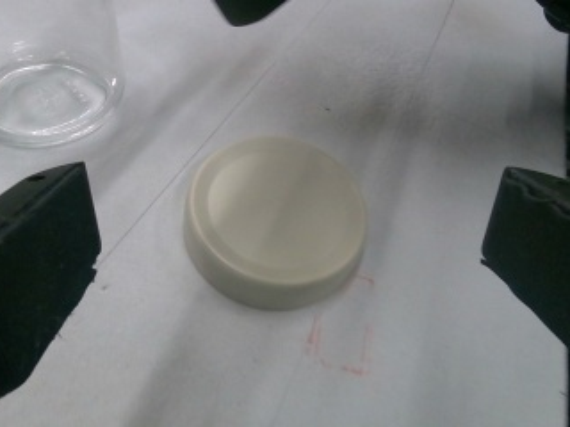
Distance of the spot at pixel <351, 324> from camera < 38 centimetres?
Answer:
yep
How far do you reckon the spot at pixel <79, 125> is from the spot at pixel <275, 280>? No need to be exact. Don't use digits.
Answer:
fourteen centimetres
What depth would a depth sensor at the camera report for the spot at pixel <474, 404>? No need to be exact. Don't use digits.
Answer:
sixteen centimetres
What's the distance to the spot at pixel <275, 280> from the camera position? No need to be exact. Don't use digits.
Answer:
sixteen centimetres
If you measured straight from the spot at pixel <6, 43> to the spot at pixel <230, 118> with a ruler, what would you get? No need to be exact. Don't use digits.
Answer:
fourteen centimetres
